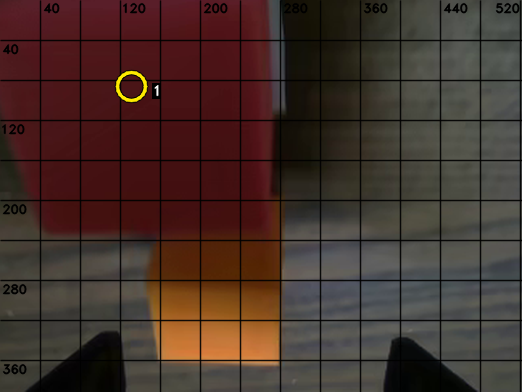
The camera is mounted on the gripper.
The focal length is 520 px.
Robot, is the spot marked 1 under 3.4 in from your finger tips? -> Yep
